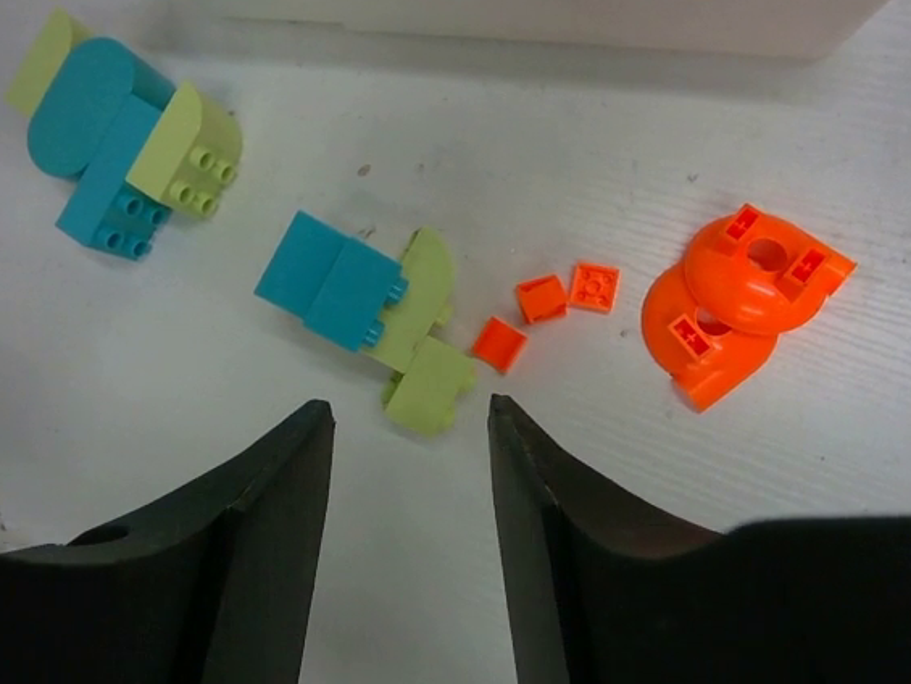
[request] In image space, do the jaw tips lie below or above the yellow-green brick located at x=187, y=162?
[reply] below
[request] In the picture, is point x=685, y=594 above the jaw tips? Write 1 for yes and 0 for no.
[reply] 0
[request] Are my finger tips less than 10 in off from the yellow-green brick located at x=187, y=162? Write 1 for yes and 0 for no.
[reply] 1
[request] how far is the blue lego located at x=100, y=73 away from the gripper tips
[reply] 8.4 in
